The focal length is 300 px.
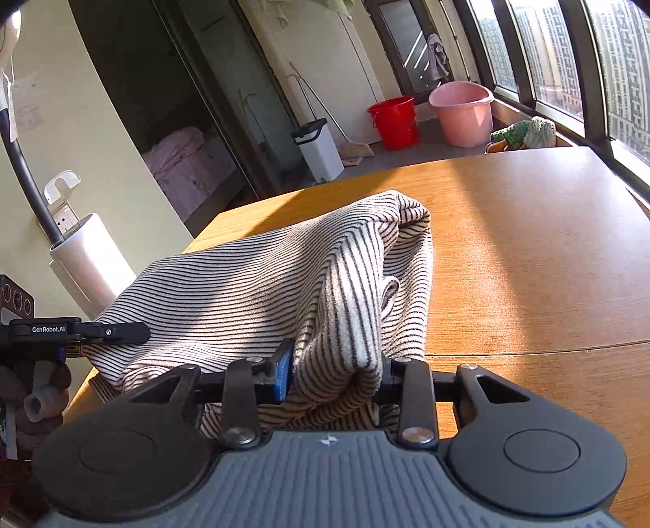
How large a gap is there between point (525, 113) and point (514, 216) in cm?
153.1

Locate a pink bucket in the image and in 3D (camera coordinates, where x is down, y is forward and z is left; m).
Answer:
(463, 112), at (-0.927, 1.425, -0.753)

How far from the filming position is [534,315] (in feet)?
0.488

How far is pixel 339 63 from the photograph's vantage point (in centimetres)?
179.0

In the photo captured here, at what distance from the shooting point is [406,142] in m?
1.871

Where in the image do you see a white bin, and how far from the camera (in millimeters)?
[319,148], 1765 millimeters

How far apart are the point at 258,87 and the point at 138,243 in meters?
1.716

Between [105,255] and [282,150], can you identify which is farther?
[282,150]

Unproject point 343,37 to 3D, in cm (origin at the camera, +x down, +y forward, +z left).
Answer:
(-168.5, 166.4, -8.5)

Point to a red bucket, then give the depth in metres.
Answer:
(394, 122), 1.780 metres

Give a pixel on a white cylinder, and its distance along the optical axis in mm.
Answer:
(87,260), 346 mm

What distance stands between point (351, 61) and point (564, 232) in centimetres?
219.5

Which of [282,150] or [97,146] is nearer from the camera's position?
[97,146]

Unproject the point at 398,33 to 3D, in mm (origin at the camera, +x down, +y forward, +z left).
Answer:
(-1732, 1622, -480)

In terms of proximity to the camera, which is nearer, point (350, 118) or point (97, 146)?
point (97, 146)

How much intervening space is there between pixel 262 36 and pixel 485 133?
1.706 m

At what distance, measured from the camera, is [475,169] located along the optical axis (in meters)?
0.295

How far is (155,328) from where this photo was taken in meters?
0.221

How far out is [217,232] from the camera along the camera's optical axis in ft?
1.512

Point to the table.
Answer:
[528,252]

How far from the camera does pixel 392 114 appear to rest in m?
1.745

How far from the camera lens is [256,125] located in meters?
1.893
